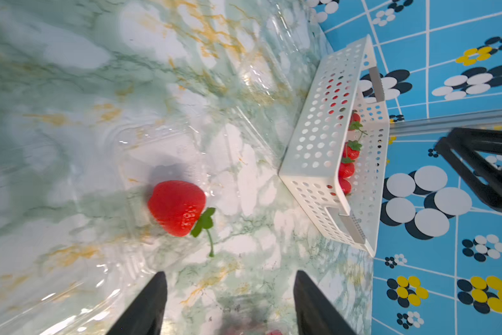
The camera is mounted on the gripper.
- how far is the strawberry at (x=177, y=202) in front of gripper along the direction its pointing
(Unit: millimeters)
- 73 millimeters
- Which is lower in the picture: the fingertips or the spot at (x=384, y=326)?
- the spot at (x=384, y=326)
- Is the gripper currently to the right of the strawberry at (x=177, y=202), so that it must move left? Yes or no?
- yes
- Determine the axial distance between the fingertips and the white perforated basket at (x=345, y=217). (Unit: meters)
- 0.151 meters
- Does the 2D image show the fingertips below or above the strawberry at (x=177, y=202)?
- below
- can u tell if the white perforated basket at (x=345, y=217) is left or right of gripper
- right
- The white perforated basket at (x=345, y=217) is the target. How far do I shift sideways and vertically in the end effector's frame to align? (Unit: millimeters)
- right: 151 millimeters; down: 95 millimeters
